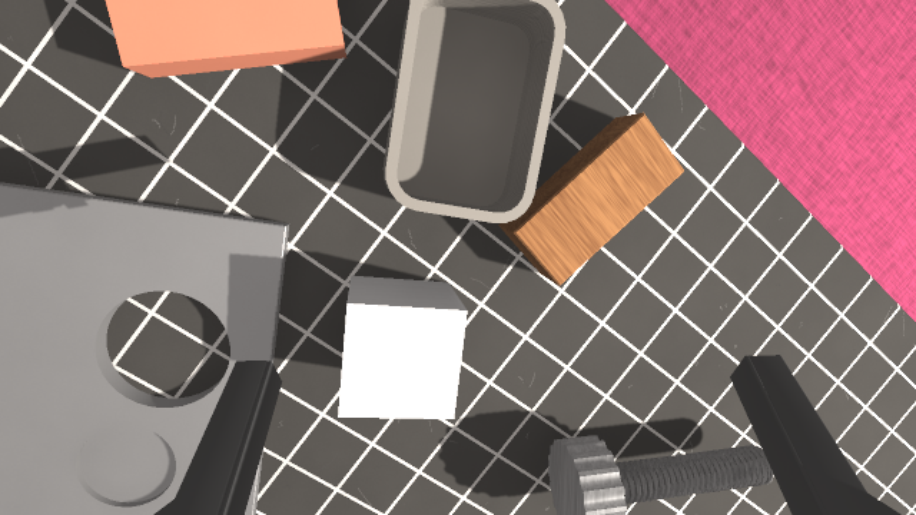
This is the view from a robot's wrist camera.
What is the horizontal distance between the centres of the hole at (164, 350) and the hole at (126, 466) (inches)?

~2.2 inches

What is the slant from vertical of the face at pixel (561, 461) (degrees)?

~0 deg

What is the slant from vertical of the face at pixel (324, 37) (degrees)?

~89 deg

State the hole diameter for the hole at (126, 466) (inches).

~1.6 inches

